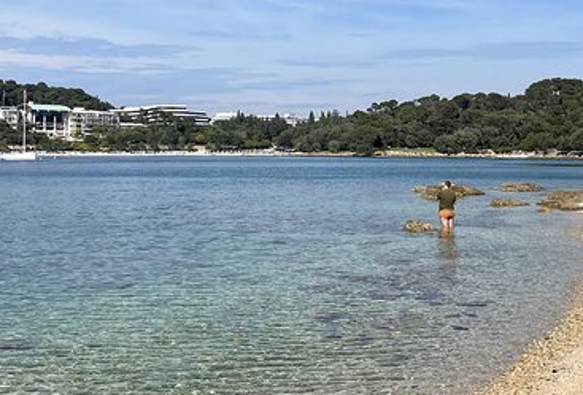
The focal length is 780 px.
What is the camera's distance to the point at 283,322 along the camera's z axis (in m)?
17.9

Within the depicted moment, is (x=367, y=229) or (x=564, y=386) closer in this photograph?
(x=564, y=386)

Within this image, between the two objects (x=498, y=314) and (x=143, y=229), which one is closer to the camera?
(x=498, y=314)

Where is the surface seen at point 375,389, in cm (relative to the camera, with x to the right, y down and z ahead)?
(137, 311, 1297)

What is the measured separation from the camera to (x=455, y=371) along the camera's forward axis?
14.0m

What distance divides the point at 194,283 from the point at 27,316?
5728mm

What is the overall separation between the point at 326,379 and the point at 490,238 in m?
22.6

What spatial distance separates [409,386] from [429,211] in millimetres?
38473

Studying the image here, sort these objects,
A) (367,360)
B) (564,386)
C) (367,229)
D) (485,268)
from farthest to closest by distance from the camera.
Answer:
1. (367,229)
2. (485,268)
3. (367,360)
4. (564,386)

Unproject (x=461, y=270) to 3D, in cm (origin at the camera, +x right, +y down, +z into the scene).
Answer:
(552, 234, 2550)

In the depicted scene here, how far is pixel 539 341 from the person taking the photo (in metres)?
16.0

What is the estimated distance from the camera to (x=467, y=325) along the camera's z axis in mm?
17546

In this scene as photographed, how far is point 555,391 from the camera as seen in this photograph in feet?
39.7

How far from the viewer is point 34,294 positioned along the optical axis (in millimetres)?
22022

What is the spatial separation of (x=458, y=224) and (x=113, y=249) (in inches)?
720

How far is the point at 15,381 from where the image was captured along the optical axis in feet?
44.6

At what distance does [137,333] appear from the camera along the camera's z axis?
55.8ft

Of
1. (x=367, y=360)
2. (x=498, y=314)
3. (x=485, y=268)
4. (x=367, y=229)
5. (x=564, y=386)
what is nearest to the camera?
(x=564, y=386)

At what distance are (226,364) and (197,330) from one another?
9.26ft

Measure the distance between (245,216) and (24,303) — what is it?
27.7 meters

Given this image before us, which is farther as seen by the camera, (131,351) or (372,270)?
(372,270)

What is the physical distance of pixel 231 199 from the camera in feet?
212

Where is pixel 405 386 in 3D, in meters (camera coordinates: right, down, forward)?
(1.89, 3.10, 13.16)
